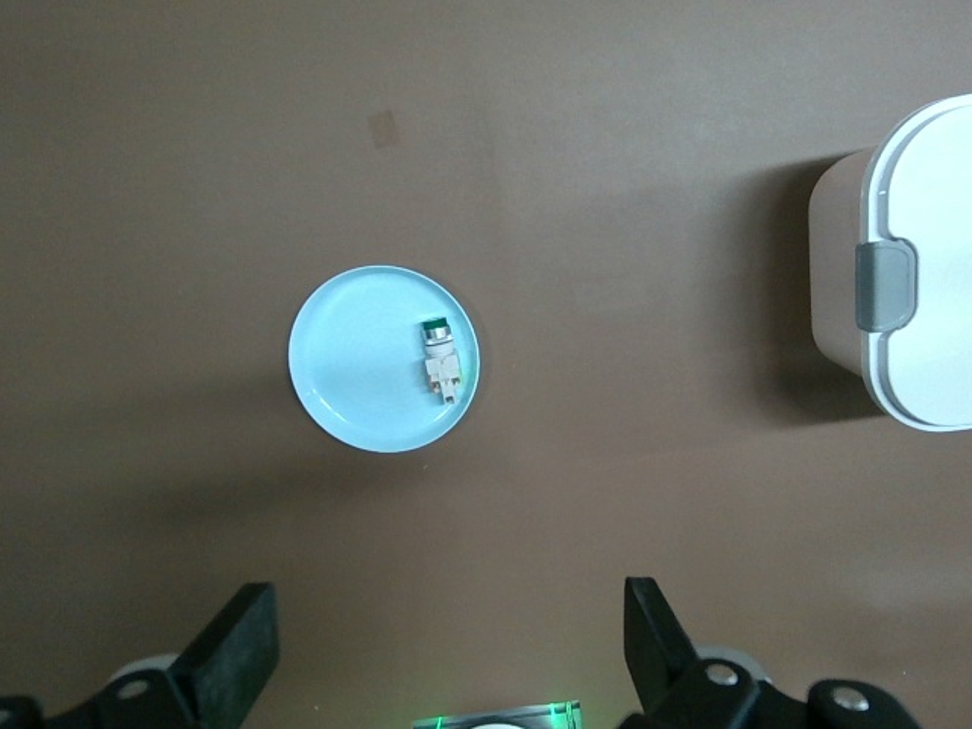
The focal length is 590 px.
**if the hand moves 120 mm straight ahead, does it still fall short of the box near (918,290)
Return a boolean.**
True

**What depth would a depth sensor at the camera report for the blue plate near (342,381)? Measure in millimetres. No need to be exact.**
About 585 mm.

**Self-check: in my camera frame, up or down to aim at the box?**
Up.

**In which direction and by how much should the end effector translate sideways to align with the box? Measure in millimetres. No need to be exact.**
Right: 313 mm.

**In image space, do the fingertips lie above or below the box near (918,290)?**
Below.

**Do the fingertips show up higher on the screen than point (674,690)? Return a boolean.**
True.

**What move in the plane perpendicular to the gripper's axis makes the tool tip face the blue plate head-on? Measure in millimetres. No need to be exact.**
Left: 138 mm / up: 14 mm.

